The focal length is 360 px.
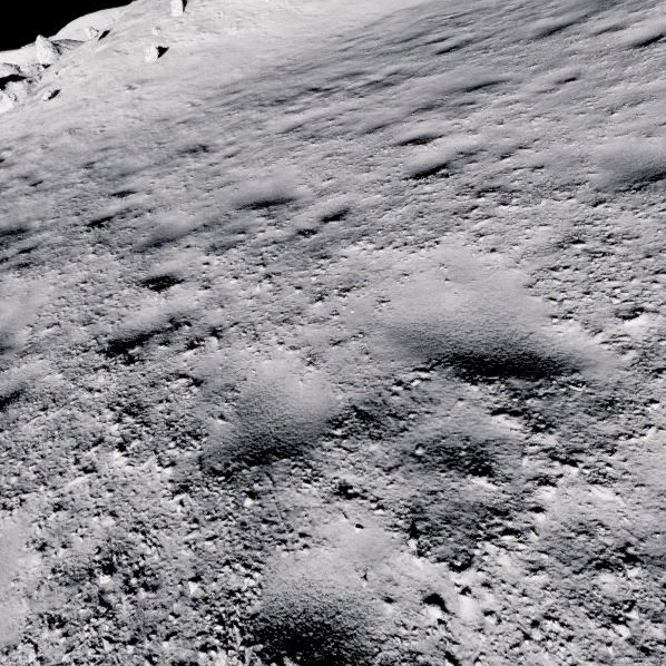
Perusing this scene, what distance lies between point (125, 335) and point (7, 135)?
16.5m

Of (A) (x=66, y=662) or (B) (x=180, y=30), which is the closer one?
(A) (x=66, y=662)

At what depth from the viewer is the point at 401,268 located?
341cm

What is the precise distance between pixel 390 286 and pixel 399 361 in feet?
2.86

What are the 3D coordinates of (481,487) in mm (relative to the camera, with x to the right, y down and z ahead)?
(823, 858, 1960)

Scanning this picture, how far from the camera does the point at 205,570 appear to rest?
6.61ft

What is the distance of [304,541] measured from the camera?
1989 millimetres

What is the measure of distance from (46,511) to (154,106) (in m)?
13.1

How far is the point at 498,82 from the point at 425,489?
672 centimetres

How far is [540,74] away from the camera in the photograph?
5728mm

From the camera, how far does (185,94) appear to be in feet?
38.9

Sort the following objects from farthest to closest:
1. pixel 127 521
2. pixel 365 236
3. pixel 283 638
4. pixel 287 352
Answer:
1. pixel 365 236
2. pixel 287 352
3. pixel 127 521
4. pixel 283 638

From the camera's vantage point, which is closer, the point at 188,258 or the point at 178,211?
the point at 188,258

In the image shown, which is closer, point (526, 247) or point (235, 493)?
point (235, 493)

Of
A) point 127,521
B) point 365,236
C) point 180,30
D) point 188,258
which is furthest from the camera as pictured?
point 180,30

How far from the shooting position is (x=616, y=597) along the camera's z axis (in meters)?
1.53

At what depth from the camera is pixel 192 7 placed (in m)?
16.8

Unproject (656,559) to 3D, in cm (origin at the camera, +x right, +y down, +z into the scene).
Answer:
(145, 102, 158)

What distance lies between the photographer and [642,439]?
1.91 meters

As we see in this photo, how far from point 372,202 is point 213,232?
2289mm

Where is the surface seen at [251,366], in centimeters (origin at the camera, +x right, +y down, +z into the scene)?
(-71, 30, 306)

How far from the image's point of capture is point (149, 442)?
2.77 meters

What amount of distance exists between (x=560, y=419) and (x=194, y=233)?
4.99 metres
